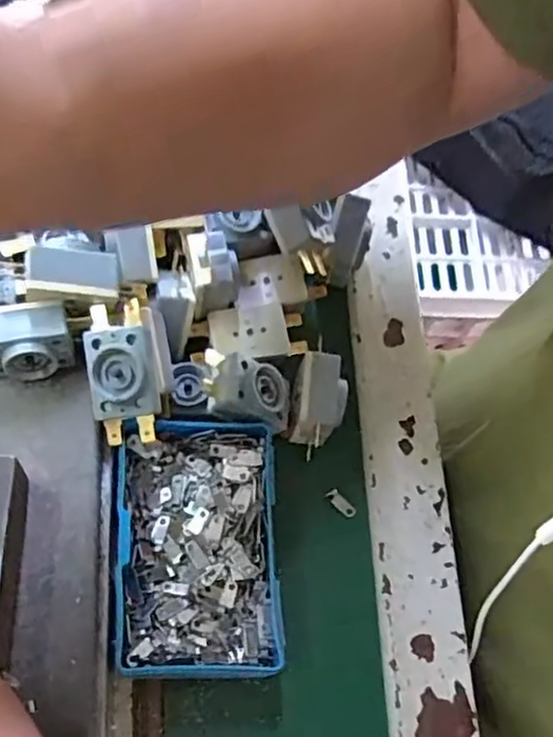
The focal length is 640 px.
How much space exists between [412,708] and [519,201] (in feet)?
1.828

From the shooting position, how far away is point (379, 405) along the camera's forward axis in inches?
13.58

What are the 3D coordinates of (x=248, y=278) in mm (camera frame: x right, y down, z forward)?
(-16, -40, 349)

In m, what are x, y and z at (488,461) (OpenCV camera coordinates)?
(0.101, 0.049, 0.323)

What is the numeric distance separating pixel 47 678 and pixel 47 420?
0.371 feet

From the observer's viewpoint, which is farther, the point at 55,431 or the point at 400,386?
the point at 400,386

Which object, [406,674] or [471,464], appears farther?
[471,464]

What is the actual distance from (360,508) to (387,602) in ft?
0.157

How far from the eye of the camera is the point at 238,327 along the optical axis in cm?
33.1

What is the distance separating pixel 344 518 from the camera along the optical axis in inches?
12.23

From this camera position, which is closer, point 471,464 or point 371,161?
point 371,161

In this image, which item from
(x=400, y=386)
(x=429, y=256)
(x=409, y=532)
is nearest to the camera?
(x=409, y=532)

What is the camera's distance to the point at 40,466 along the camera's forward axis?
0.267 m

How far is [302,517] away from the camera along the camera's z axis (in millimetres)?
309

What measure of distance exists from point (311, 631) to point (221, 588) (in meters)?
0.049

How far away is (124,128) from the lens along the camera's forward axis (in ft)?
0.571

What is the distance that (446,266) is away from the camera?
70.0 centimetres

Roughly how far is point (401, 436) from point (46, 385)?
0.580 ft

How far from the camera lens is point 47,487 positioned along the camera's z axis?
0.262 meters

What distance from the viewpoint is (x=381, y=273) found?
0.393m

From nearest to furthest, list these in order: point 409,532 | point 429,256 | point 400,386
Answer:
1. point 409,532
2. point 400,386
3. point 429,256

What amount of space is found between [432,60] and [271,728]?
10.54 inches

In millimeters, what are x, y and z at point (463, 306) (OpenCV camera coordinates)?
(171, -44, 663)
